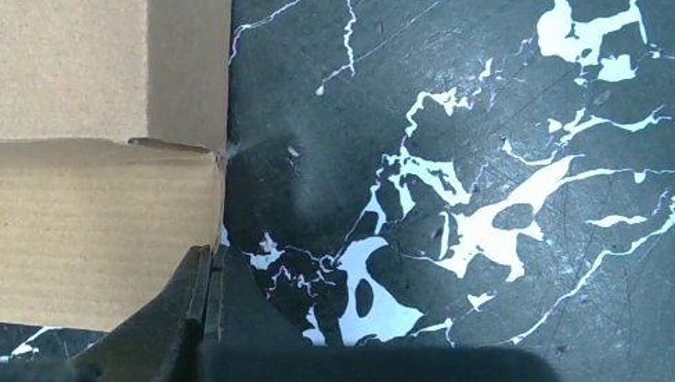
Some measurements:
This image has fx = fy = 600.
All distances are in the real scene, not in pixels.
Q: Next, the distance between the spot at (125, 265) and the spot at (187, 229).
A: 2.1 cm
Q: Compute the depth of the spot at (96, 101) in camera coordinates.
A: 10.9 cm
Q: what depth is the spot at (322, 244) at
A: 16.3 cm
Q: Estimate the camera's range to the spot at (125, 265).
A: 16.3 cm
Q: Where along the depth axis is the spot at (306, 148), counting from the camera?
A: 16.1 cm
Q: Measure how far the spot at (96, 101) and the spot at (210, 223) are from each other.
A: 6.0 cm
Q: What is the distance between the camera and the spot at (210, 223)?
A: 16.2 cm
